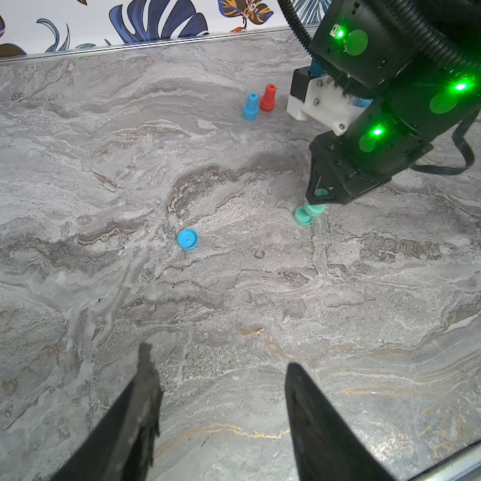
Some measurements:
Q1. Do you need to move left to be aligned with the cap near (304,218)?
A1. No.

Q2. What forward advance puts the fingertips level with the cap near (304,218)?
A2. 28.4 cm.

